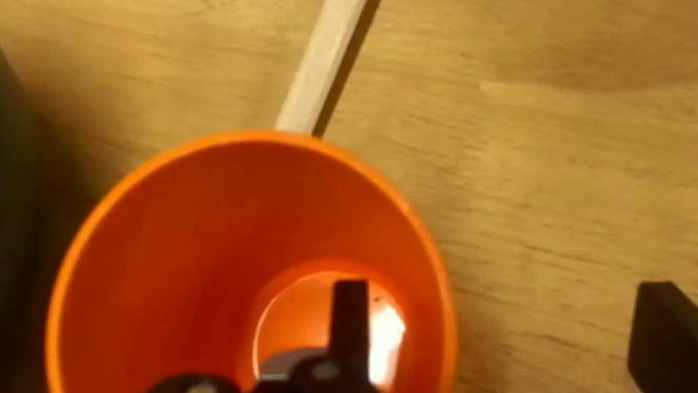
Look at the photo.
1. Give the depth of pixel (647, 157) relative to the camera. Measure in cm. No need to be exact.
22 cm
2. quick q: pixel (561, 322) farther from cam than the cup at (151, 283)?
yes
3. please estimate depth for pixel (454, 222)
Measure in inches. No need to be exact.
9 in
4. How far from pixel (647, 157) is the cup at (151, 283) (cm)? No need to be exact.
14 cm
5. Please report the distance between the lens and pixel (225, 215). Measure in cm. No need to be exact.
18 cm
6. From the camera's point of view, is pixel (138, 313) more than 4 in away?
yes
